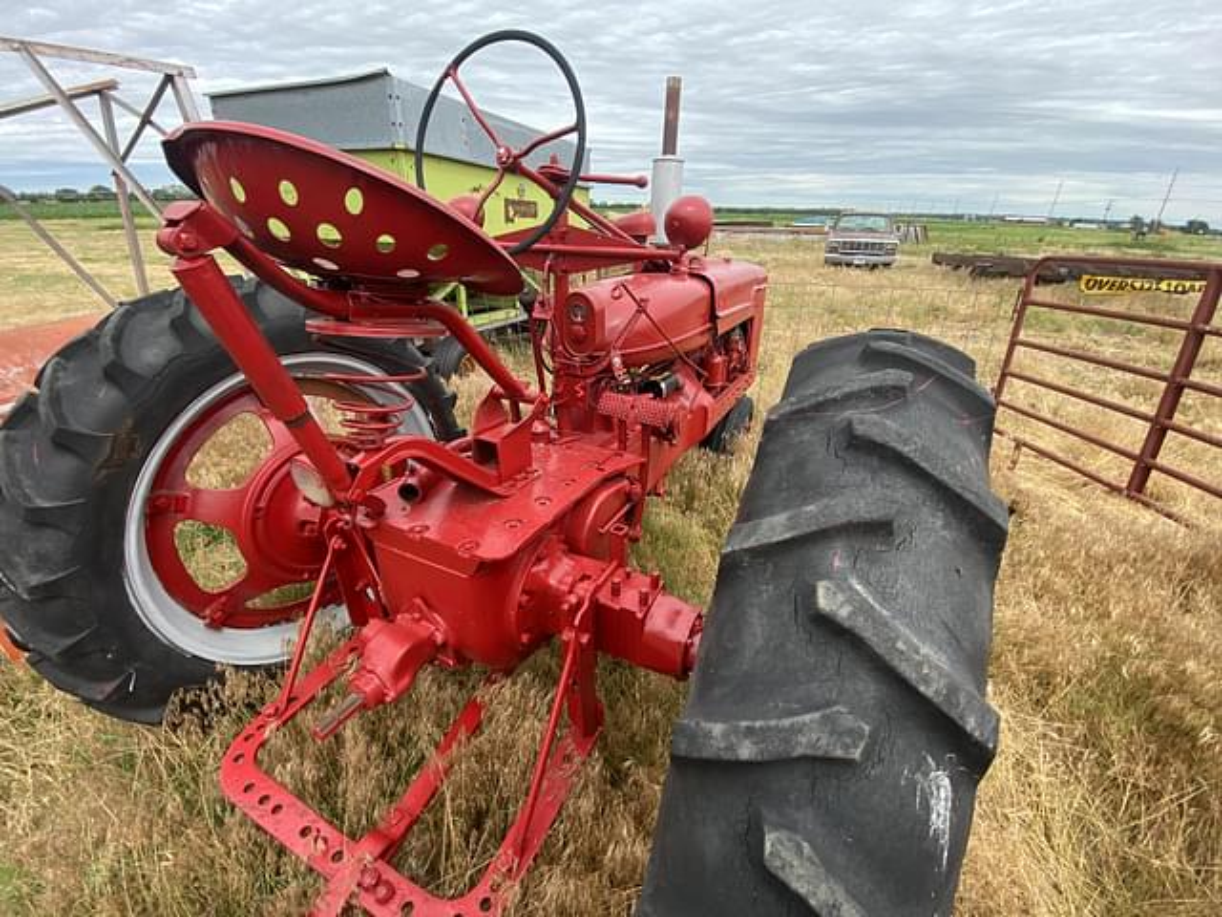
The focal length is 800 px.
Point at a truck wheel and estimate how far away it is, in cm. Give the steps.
Position in the image: (842, 652)
Edges: (785, 910), (911, 337)
Span in the image = √((911 - 785)² + (910 - 337)²) = 587 px
Real span ≈ 84.6 cm
Distance from the camera = focal length × real span / span in the image = 800 × 84.6 / 587 = 115.3 cm
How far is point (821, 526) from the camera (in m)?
1.234
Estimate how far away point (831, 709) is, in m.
1.076
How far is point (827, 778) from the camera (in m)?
1.061
